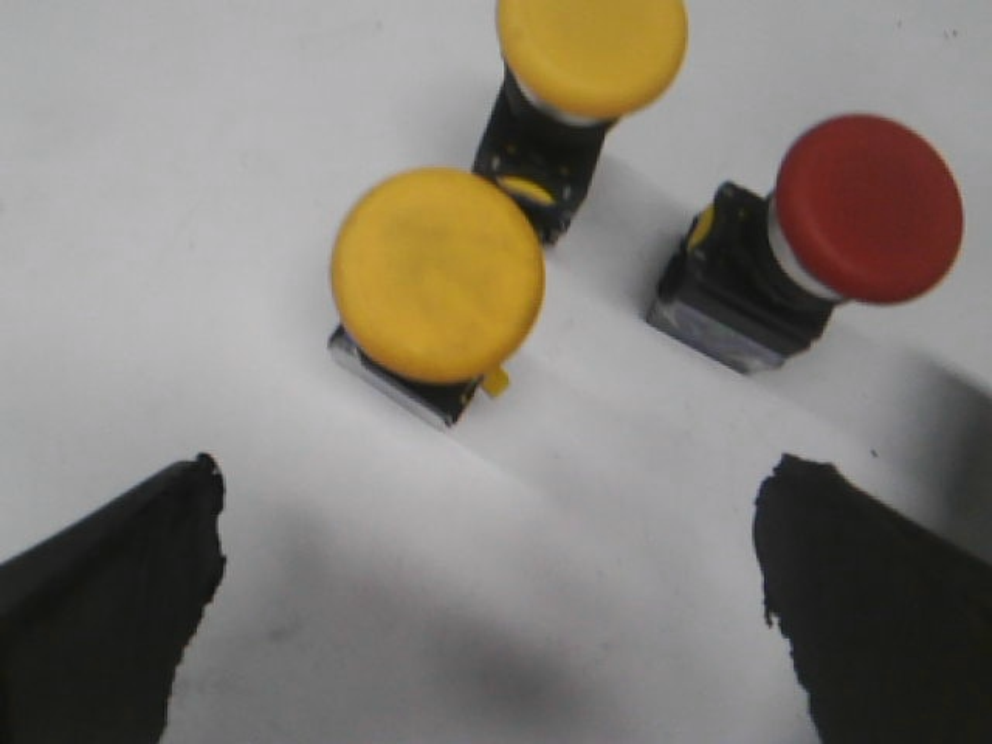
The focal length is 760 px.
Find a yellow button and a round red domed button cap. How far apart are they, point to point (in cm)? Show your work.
Yellow button: pixel (439, 259), depth ≈ 13.4 cm
Round red domed button cap: pixel (870, 210), depth ≈ 15.0 cm
Offset in the image plane ≈ 8.4 cm
Depth offset = 15.0 − 13.4 = 1.6 cm
Distance = √(offset in the image plane² + depth offset²) = √(8.4² + 1.6²) = 8.6 cm
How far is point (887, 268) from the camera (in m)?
0.147
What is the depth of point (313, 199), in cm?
21.1
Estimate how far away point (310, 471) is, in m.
0.195
